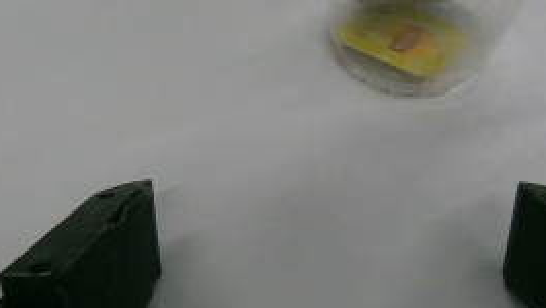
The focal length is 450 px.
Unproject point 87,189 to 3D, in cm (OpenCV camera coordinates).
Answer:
(-4.4, 0.9, 10.7)

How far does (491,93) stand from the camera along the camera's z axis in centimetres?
12.2

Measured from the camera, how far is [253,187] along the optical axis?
10.7 centimetres

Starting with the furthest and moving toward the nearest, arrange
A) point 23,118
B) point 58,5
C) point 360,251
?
point 58,5 > point 23,118 > point 360,251

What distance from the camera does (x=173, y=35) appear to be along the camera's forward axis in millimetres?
135

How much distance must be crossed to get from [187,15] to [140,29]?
1.5 centimetres

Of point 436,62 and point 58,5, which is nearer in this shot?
point 436,62

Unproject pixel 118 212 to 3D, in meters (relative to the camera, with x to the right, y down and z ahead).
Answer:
(-0.026, 0.010, 0.074)

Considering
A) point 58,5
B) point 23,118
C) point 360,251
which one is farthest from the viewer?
point 58,5

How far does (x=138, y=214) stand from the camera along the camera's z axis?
80 millimetres

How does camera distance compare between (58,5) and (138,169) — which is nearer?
(138,169)

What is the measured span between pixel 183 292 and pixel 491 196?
75 mm

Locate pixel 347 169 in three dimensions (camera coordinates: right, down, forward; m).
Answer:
(0.019, 0.004, 0.109)

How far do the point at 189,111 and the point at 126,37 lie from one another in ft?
0.114

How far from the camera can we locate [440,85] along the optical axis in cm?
12.2

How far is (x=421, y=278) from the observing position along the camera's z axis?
0.094m

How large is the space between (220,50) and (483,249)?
88 mm

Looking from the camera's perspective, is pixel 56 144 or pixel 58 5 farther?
pixel 58 5

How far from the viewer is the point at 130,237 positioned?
7.6 centimetres

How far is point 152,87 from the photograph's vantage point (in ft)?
0.408

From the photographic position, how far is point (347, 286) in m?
0.094

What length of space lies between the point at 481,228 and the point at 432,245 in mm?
13
